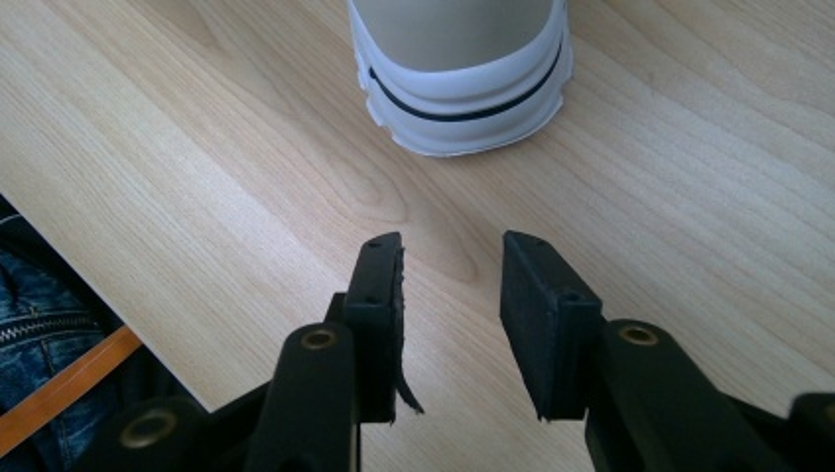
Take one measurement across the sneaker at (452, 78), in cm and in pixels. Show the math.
True size ≈ 7.6 cm
Edges: (359, 78), (566, 78)
Size in the image = 566 - 359 = 207 px
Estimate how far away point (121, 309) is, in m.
0.19
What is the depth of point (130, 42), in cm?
19.8
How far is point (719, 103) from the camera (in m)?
0.16
